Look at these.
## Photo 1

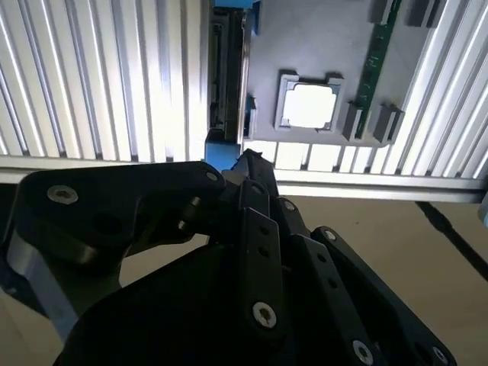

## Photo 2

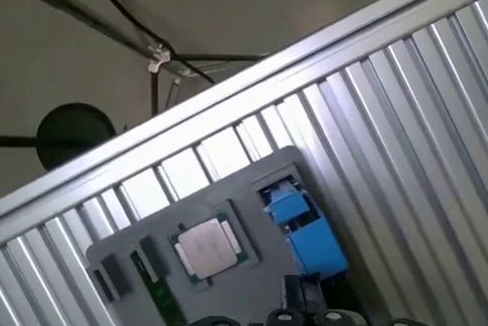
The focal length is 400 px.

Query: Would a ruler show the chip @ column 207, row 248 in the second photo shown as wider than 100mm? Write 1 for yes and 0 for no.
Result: 0
